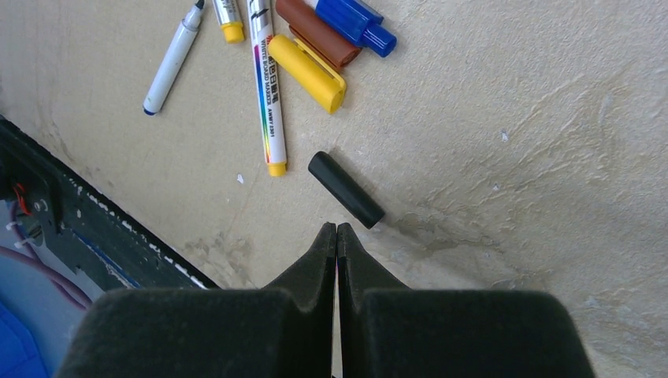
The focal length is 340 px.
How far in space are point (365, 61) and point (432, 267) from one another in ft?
0.312

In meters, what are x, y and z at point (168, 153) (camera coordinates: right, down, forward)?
(-0.117, -0.028, 0.232)

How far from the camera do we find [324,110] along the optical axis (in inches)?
6.25

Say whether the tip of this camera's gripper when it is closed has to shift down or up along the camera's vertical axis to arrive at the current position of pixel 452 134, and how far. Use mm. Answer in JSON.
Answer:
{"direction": "up", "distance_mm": 39}

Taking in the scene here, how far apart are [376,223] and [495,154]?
5.7 centimetres

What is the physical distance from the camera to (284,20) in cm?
15.4

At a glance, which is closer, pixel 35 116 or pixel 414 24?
pixel 414 24

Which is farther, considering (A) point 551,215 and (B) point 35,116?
(B) point 35,116

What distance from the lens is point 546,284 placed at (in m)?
0.131

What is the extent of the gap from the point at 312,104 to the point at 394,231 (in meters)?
0.071

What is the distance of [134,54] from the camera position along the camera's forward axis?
21.8 centimetres

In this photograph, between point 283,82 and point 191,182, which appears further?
point 191,182

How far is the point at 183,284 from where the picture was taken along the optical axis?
0.895 feet

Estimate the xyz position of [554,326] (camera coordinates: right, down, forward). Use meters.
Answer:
(0.021, 0.013, 0.032)

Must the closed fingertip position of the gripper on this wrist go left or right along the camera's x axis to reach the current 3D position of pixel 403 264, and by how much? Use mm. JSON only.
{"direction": "right", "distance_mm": 32}

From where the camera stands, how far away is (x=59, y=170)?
331mm

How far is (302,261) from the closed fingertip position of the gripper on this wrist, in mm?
53

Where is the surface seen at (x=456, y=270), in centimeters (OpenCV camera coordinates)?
(5.1, 3.4, 14.9)

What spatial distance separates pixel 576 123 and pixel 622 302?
6.7 cm

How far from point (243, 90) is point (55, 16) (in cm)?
19.5

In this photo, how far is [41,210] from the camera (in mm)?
362

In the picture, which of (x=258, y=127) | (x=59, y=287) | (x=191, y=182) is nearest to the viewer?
(x=258, y=127)

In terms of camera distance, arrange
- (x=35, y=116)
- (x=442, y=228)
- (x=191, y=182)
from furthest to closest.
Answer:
(x=35, y=116), (x=191, y=182), (x=442, y=228)

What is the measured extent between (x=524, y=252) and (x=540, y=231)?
0.035 feet

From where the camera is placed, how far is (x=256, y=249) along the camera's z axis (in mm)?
216

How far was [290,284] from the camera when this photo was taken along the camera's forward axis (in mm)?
81

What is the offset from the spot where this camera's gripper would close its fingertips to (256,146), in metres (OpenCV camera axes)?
(-0.045, -0.042, 0.038)
